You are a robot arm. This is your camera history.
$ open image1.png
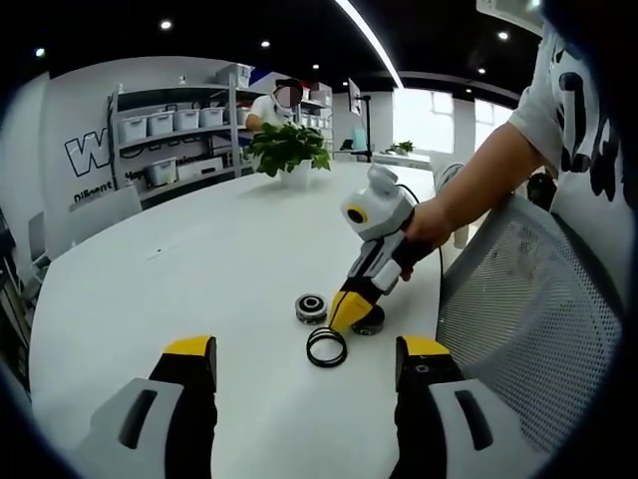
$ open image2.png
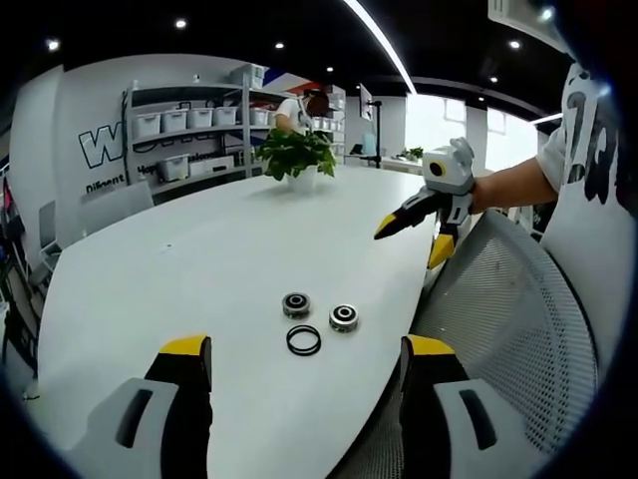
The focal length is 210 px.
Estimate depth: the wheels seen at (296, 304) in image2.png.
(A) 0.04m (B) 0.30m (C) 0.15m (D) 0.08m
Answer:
(B)
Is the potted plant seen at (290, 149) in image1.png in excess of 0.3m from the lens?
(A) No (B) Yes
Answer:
(B)
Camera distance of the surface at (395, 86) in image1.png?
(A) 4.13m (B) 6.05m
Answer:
(A)
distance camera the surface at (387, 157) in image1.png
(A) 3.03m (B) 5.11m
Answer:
(A)
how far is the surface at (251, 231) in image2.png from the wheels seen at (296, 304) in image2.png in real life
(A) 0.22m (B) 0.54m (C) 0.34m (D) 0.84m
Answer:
(C)
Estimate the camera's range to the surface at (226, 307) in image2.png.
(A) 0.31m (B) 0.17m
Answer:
(A)
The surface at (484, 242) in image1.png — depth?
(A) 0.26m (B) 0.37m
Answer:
(A)
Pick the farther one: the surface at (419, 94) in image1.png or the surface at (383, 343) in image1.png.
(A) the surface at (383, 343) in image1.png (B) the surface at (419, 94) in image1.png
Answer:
(B)
